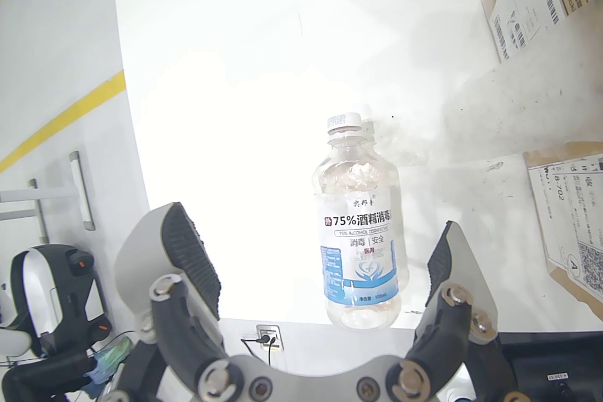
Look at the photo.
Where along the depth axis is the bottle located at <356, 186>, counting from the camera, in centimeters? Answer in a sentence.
The distance between the lens and the bottle located at <356, 186> is 19.1 cm.
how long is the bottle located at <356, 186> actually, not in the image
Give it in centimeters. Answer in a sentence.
The object referred to as the bottle located at <356, 186> is roughly 17.3 cm long.
